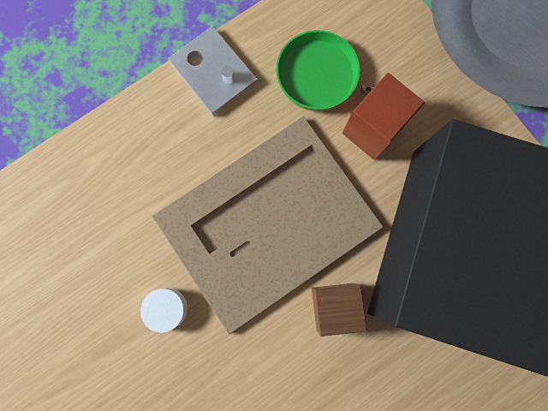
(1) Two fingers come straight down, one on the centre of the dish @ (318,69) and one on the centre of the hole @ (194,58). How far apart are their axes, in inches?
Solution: 4
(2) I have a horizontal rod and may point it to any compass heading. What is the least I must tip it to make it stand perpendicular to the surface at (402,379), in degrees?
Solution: 90
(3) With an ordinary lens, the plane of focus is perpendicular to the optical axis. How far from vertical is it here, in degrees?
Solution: 82
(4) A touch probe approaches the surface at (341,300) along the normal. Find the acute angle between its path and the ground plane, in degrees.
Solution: 90
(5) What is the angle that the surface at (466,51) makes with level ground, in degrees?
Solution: 15
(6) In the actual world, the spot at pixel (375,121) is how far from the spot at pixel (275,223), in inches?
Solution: 4
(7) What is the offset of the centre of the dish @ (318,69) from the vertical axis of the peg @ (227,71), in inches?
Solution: 3
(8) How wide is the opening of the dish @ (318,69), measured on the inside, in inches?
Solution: 3
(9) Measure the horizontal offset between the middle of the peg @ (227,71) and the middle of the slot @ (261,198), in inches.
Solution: 4
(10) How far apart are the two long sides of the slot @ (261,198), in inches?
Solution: 1
